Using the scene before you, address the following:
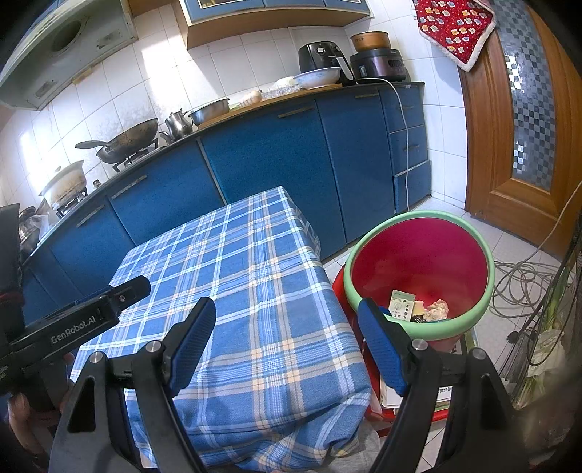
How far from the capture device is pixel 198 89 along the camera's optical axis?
3.078ft

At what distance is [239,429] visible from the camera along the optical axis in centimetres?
15.8

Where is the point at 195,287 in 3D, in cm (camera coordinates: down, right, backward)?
(8.2, -16.2, -36.0)

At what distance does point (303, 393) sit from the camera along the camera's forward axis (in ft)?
0.567

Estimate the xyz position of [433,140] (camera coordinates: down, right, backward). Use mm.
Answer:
(-622, 897, -1068)

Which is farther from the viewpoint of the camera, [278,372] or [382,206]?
[382,206]

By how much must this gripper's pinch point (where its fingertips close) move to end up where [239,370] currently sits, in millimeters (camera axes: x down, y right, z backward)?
(107, -55, -83)

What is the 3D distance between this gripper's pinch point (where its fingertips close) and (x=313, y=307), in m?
0.136

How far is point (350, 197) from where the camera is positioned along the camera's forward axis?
102.0 centimetres

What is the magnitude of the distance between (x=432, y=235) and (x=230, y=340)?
15.23 inches

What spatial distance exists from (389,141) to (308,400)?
1156 mm

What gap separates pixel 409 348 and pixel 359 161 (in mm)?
1015

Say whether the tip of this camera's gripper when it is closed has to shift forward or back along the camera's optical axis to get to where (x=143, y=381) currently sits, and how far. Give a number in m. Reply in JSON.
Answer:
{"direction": "back", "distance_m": 0.077}

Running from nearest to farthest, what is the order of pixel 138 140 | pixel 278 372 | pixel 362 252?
1. pixel 278 372
2. pixel 362 252
3. pixel 138 140

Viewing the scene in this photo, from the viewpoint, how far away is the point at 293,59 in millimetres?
1050

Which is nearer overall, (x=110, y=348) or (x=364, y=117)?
(x=110, y=348)

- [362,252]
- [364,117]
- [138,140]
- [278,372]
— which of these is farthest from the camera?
[364,117]

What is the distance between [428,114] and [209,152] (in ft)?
4.072

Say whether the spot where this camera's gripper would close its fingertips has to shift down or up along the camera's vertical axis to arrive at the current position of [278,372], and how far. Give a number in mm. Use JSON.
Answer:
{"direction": "down", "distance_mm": 97}

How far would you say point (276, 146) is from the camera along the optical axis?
0.772 meters

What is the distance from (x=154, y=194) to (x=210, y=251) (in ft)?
1.341

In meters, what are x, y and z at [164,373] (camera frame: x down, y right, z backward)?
(0.048, -0.045, -0.062)

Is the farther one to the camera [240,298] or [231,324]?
[240,298]

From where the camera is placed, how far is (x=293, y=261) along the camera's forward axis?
0.337 metres

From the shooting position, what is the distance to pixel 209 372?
218mm

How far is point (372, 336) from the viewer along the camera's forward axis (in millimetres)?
93
